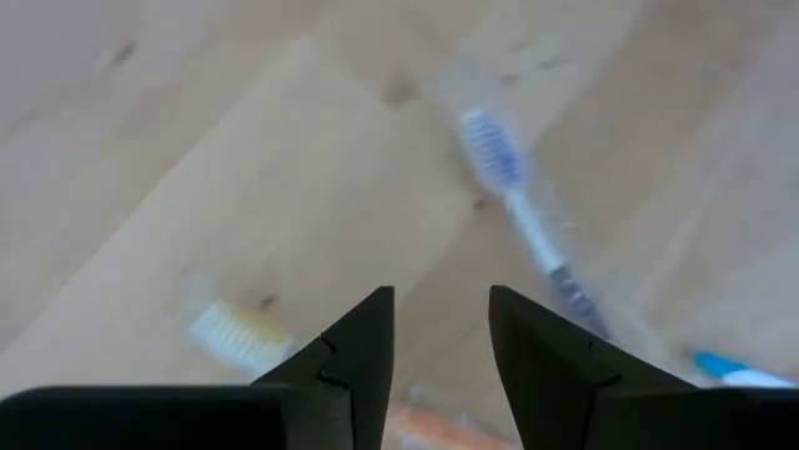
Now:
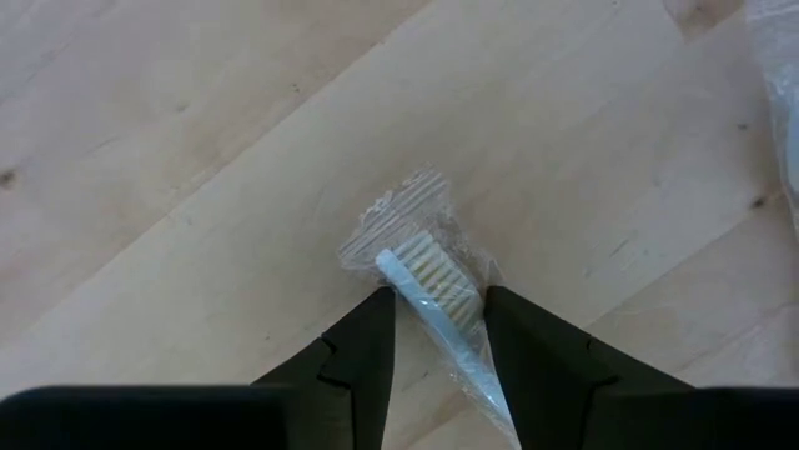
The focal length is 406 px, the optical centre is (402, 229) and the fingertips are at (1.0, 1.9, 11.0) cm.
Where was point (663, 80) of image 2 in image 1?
[386, 138]
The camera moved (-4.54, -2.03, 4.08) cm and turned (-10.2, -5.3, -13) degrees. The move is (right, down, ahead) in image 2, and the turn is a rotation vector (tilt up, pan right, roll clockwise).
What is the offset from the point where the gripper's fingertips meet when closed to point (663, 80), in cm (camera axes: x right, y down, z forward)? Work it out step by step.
Same point in image 1: (386, 138)
Lens distortion: small
With the camera's turn undone = (386, 138) rotated by (10.2, 5.3, 13) degrees = (454, 61)
Disparity in x = 454 - 663 = -209 px
Pixels from centre = 454 - 402 = 52 px
Depth = (focal length × move right - pixels from centre × move ahead) / disparity = (406 × (-4.54) - 52 × 4.08) / (-209) = (-1843.24 - 212.16) / (-209) = -2055.4 / (-209) = 9.8 cm
Right of the camera = (x - centre x) × depth / focal length = (663 - 402) × 9.8 / 406 = 6.3 cm
Down from the camera = (y - centre y) × depth / focal length = (80 - 229) × 9.8 / 406 = -3.6 cm
From the fingertips = (right, down, depth) - fingertips = (6.3, -3.6, 9.8) - (1.0, 1.9, 11.0) = (5.3, -5.5, -1.2) cm
If I closed now, would that point be between the fingertips? no
